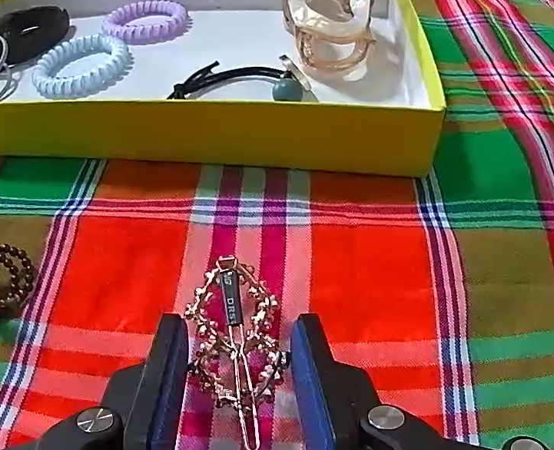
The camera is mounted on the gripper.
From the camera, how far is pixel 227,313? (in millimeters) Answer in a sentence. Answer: Along the camera's viewing axis, pixel 227,313 is 131 millimeters out.
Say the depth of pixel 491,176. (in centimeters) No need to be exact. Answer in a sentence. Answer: The estimated depth of pixel 491,176 from the camera is 18 centimeters.
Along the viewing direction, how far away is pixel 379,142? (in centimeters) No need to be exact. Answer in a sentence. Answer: Pixel 379,142 is at a depth of 17 centimeters.
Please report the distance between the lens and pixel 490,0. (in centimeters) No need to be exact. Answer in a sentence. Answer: Pixel 490,0 appears at a camera distance of 30 centimeters.
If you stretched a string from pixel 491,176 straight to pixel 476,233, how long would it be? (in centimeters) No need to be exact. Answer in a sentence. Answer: As the crow flies, pixel 491,176 to pixel 476,233 is 3 centimeters.
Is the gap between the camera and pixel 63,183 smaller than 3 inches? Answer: no
